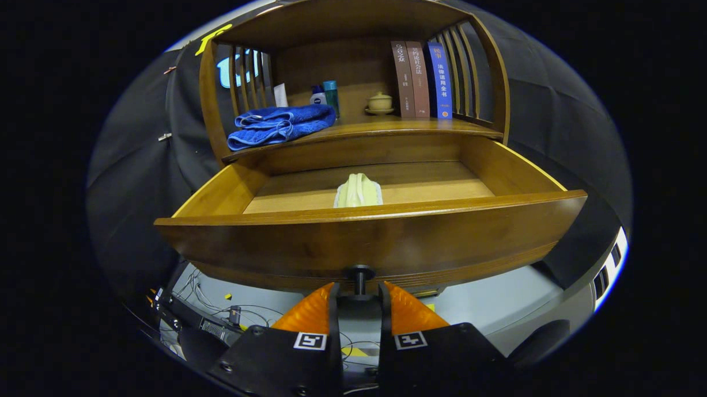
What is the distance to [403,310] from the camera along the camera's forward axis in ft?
0.28

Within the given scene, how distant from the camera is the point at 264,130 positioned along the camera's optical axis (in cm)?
28.6

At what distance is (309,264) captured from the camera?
147mm

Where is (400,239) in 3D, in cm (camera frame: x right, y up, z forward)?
(3.2, -3.3, 12.6)

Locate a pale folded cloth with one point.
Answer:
(357,191)

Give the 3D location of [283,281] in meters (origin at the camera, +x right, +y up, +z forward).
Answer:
(-0.072, -0.095, 0.164)

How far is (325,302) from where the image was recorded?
101 millimetres

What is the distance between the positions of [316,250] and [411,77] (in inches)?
18.08

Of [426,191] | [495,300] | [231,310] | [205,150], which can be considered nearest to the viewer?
[426,191]

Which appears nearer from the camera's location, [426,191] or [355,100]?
[426,191]

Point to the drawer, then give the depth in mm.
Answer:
(369, 246), 131 mm

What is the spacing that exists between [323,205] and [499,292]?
3.309ft

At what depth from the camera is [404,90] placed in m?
0.37

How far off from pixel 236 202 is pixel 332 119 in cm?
28.2

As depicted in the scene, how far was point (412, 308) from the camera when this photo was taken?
0.290 feet

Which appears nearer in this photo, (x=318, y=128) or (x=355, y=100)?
(x=318, y=128)

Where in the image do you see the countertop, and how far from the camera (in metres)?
[392,129], 0.266 metres

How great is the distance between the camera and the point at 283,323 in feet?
0.24

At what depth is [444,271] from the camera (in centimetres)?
14.6

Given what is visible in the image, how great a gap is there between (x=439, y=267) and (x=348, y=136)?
235 mm

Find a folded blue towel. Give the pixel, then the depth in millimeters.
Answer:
[279,125], 281 millimeters
